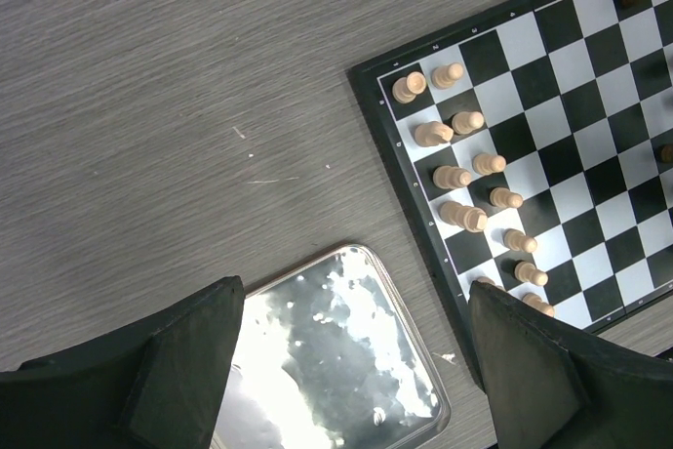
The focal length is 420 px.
How far left or right of the fingertips is the silver tray at pixel (391,294) in centimeters? Use a full sentence.
=> The arm's lateral step to align the jaws with the silver tray at pixel (391,294) is 2.7 cm right.
would 5 cm of forward travel leave the gripper short of the silver tray at pixel (391,294)
Answer yes or no.
=> yes
